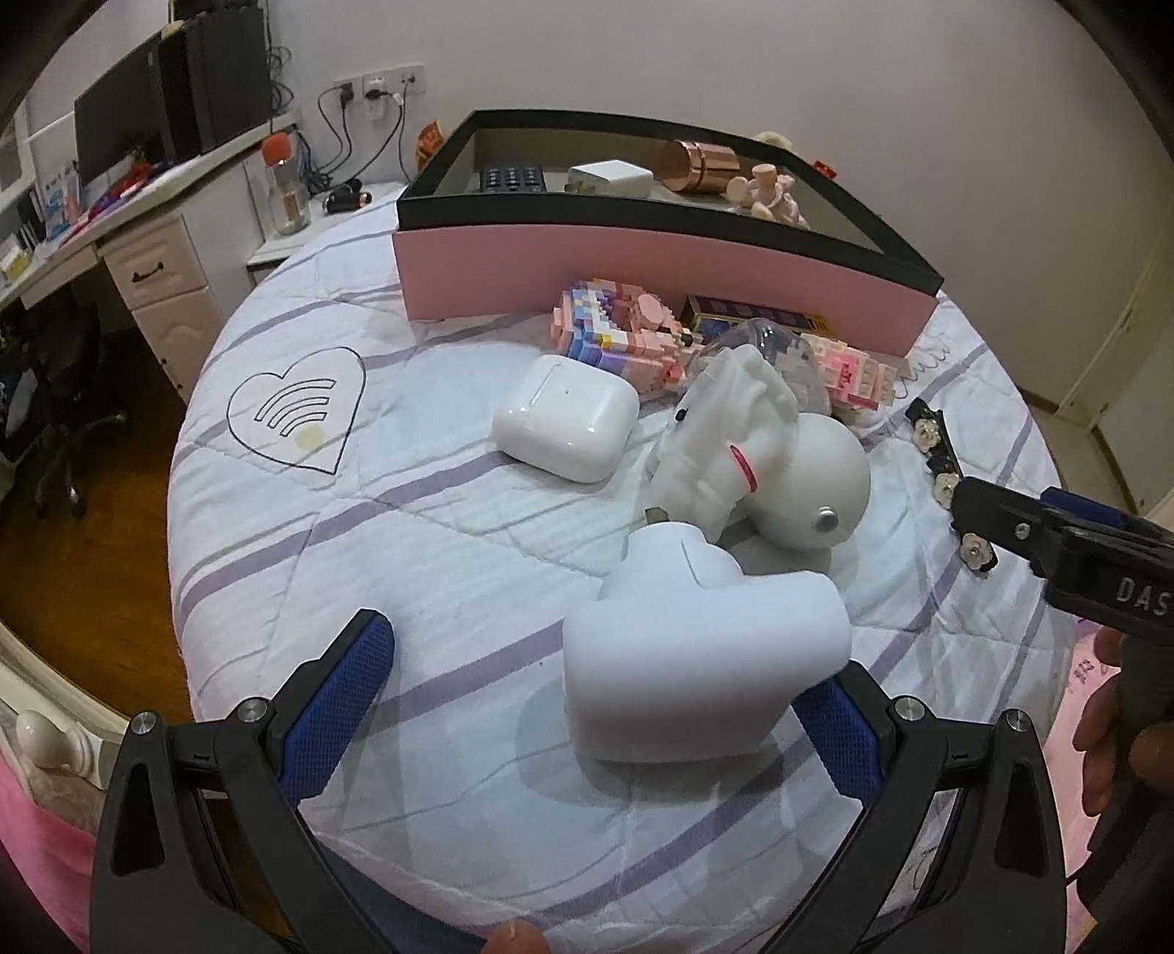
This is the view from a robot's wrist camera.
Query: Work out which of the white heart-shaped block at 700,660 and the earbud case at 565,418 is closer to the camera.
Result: It's the white heart-shaped block.
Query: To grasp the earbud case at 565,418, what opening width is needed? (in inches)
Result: Looks like 1.6 in.
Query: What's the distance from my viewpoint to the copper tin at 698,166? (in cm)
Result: 27.9 cm from the camera.
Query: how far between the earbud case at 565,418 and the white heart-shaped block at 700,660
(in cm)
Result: They're about 8.6 cm apart.
